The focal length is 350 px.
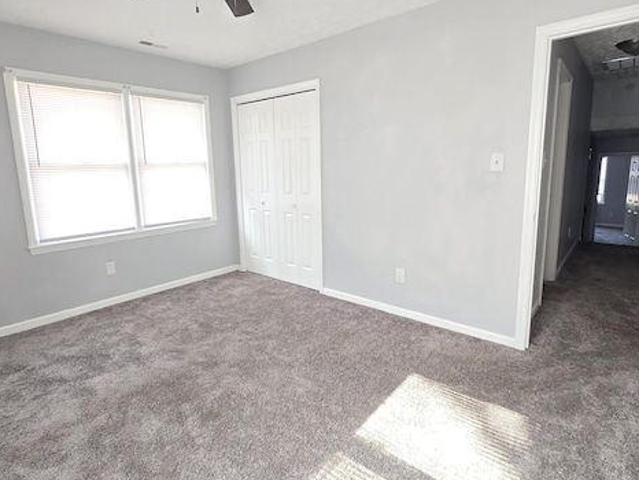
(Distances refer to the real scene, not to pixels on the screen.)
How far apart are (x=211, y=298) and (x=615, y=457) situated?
3.18m

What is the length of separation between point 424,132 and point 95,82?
3.00 meters

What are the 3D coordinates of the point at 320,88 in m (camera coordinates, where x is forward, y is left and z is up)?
(3.27, 0.00, 1.47)

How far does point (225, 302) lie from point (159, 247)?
3.35ft

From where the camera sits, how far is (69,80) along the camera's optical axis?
116 inches

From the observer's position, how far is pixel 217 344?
2.69 metres

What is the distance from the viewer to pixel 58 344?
2.73 m

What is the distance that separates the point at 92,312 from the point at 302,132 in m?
2.71

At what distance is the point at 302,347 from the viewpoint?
8.64 feet

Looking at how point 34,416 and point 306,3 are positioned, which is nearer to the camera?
point 34,416

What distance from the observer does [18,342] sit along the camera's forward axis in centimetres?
277

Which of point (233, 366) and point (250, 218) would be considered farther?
point (250, 218)

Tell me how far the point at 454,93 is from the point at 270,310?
2407mm

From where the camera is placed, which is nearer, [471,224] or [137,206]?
[471,224]

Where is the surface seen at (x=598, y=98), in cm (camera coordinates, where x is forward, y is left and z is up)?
(531, -430, 221)

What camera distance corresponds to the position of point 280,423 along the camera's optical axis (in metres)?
1.88

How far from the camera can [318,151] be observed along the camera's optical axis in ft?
11.2

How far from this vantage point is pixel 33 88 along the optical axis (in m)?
2.80

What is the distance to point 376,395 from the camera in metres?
2.09

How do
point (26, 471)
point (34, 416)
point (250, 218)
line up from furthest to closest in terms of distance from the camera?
point (250, 218)
point (34, 416)
point (26, 471)

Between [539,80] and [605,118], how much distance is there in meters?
4.34

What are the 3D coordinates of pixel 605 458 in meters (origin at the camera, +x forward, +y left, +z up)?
(1.62, -1.27, -0.97)

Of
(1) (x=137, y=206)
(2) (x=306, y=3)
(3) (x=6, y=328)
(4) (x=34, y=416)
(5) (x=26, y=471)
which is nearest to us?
(5) (x=26, y=471)
